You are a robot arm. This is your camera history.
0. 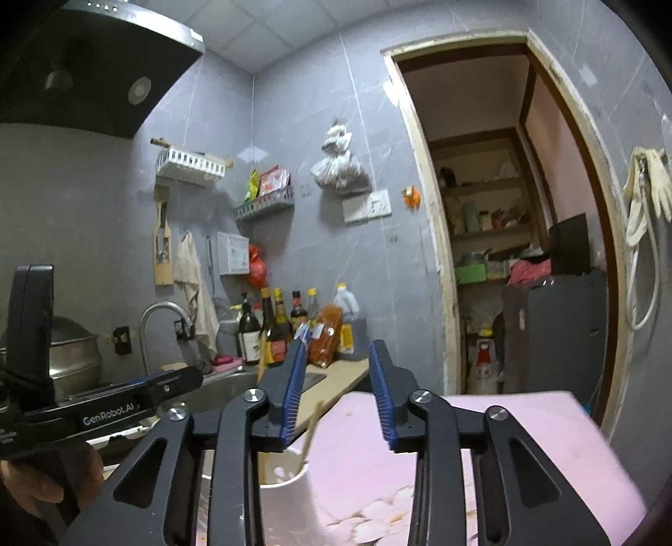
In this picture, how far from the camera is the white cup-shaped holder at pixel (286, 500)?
12.2 centimetres
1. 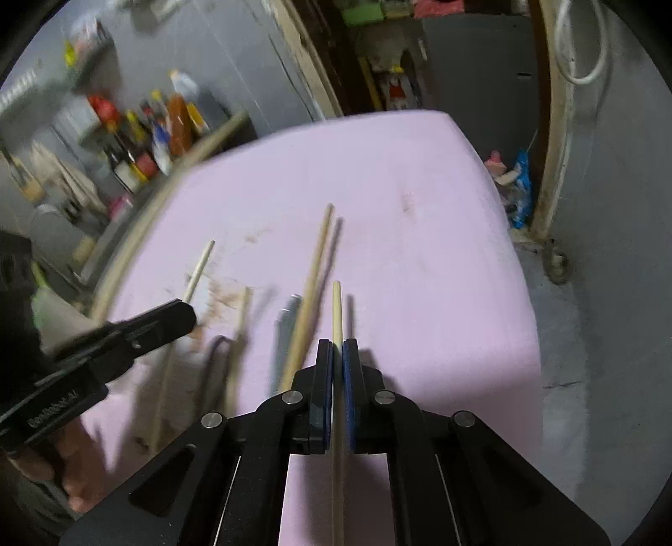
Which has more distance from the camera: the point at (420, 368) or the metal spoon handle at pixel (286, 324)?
The metal spoon handle at pixel (286, 324)
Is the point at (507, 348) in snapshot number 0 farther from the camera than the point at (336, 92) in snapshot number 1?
Yes
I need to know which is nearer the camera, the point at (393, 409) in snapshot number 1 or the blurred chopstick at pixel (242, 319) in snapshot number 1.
The point at (393, 409) in snapshot number 1
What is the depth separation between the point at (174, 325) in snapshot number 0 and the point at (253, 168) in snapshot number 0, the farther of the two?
38.1 centimetres
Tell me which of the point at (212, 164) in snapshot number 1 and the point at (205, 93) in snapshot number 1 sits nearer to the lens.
The point at (212, 164) in snapshot number 1
